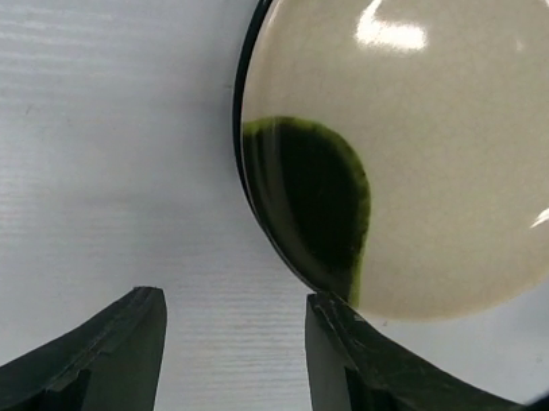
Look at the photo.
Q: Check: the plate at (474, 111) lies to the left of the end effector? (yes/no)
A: No.
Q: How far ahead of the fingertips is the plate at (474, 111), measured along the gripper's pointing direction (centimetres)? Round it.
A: 8 cm.
